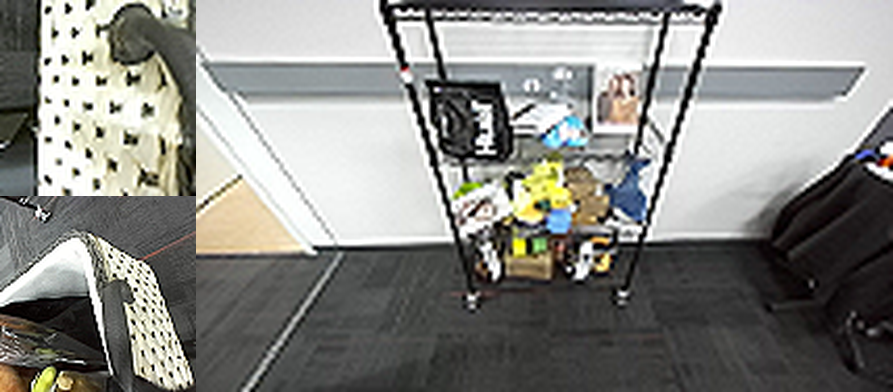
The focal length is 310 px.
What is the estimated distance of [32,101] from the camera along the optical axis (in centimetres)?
77.4

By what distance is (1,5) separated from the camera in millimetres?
701

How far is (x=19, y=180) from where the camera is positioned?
50.1 centimetres

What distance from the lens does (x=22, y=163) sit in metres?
0.50

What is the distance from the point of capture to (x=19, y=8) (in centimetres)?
71.9

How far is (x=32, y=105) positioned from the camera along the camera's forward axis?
0.78 m

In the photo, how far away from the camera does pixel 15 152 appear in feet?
1.64

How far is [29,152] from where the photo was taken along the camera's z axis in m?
0.51
